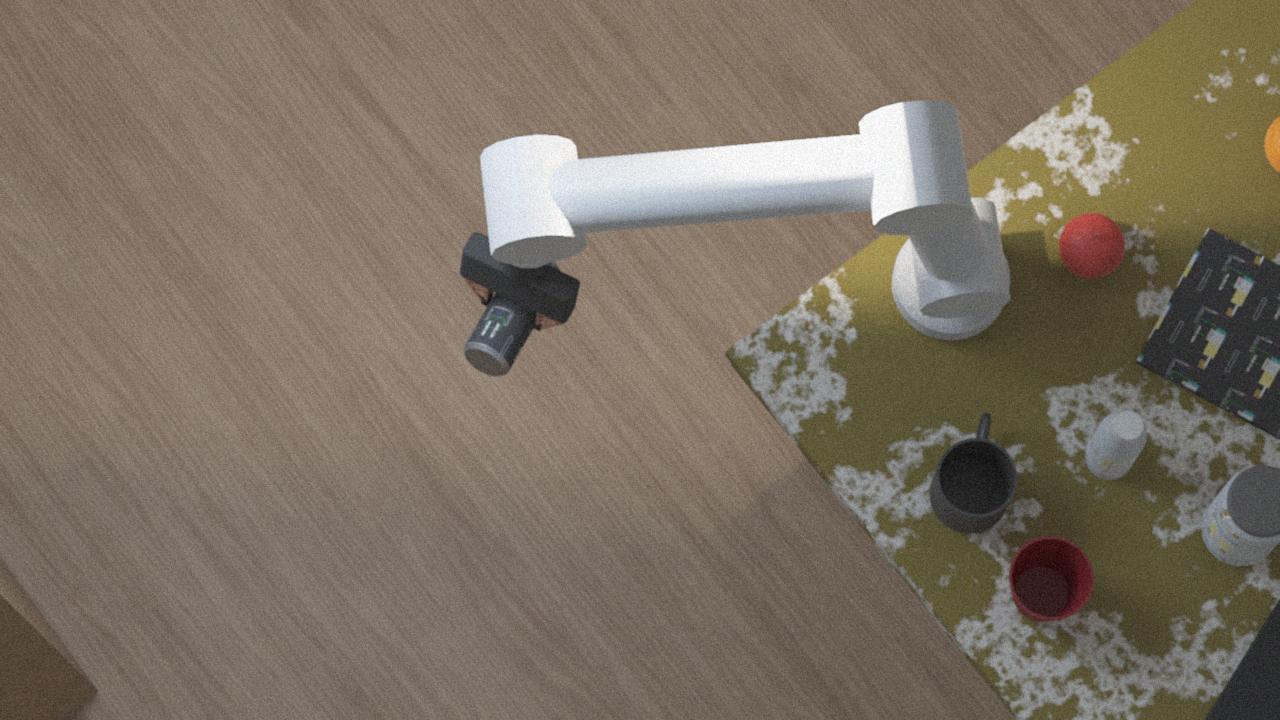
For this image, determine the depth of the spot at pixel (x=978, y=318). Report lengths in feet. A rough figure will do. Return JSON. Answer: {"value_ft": 11}
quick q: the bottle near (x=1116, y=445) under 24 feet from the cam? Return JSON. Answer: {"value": true}
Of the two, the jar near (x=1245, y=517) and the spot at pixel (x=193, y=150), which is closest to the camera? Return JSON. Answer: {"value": "jar near (x=1245, y=517)"}
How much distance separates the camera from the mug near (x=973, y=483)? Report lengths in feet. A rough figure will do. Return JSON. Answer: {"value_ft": 11}
